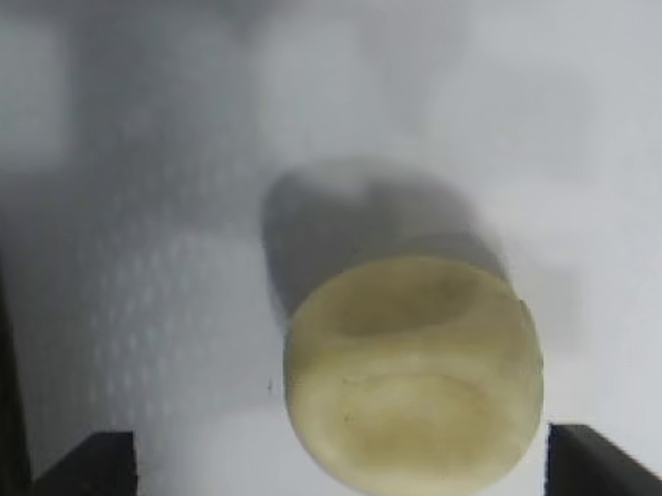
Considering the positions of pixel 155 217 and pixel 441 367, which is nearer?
pixel 441 367

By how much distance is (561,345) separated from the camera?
0.247 metres

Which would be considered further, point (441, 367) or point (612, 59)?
point (612, 59)

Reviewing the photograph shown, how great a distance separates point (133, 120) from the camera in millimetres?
276

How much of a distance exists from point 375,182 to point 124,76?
94mm

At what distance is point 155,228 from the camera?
0.901 feet

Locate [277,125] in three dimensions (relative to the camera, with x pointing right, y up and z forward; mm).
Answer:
(-18, 40, 266)

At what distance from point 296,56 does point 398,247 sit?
7.0 centimetres

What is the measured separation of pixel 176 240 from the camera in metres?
0.273

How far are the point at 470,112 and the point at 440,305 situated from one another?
77 millimetres

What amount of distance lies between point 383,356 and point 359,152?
0.089 m

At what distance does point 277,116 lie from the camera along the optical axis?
0.872ft

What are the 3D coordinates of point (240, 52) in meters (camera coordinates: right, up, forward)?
(-0.030, 0.064, 0.268)

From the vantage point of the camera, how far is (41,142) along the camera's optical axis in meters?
0.283

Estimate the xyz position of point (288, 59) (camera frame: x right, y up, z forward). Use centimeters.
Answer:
(-1.4, 6.1, 26.5)

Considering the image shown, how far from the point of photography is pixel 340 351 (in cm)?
19.4

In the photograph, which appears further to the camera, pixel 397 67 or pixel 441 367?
pixel 397 67

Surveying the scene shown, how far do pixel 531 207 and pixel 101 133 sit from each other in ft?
0.476

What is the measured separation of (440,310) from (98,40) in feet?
0.517

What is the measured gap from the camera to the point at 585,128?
0.806ft

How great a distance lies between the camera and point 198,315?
0.271 m
